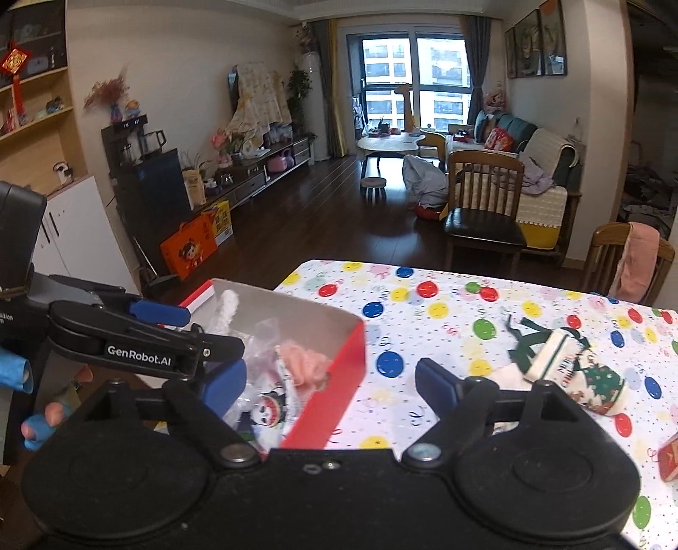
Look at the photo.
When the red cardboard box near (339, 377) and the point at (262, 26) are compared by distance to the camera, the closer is the red cardboard box near (339, 377).
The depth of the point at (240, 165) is 2.91 metres.
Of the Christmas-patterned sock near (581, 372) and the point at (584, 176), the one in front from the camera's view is the Christmas-patterned sock near (581, 372).
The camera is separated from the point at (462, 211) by 1.62 metres.
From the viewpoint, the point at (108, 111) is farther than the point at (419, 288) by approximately 0.96 metres.
